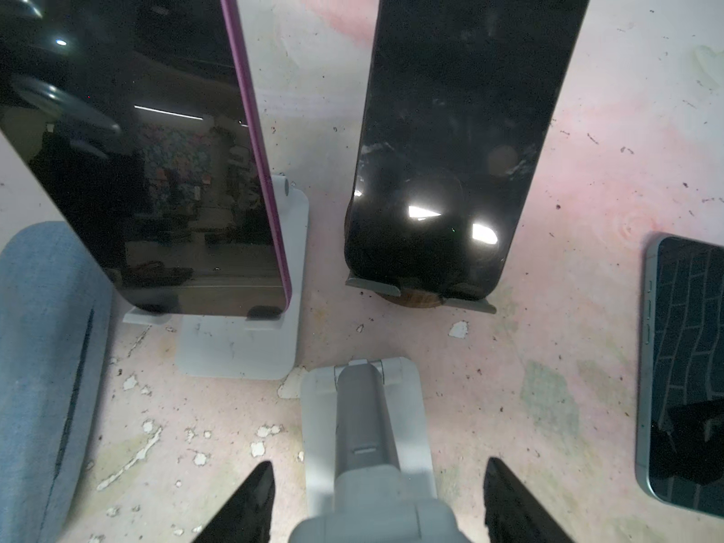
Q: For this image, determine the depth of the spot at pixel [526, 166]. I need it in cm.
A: It's roughly 12.2 centimeters from the lens.
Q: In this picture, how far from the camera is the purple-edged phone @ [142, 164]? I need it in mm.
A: 96 millimeters from the camera.
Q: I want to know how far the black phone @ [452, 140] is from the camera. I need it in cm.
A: Around 12.2 centimeters.
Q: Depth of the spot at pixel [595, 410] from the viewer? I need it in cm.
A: It's 16.7 centimeters away.
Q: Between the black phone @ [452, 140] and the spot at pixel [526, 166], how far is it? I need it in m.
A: About 0.031 meters.
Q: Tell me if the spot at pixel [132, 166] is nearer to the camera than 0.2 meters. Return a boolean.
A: True
